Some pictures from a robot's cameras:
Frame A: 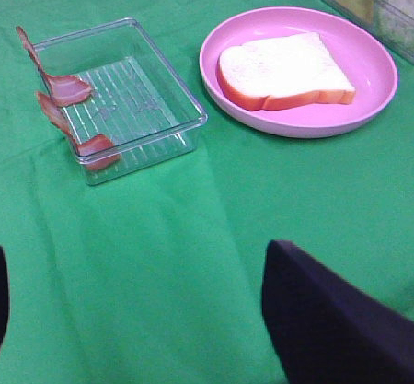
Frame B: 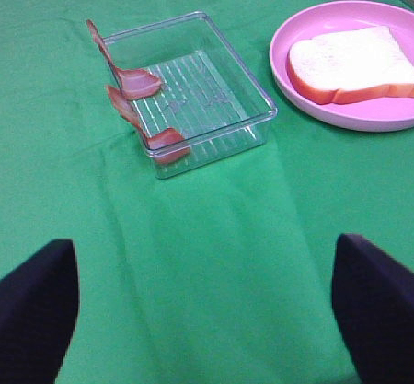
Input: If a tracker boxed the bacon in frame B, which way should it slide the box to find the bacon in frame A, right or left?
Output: left
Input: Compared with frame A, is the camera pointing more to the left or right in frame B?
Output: left
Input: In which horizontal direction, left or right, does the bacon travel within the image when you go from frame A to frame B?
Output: right
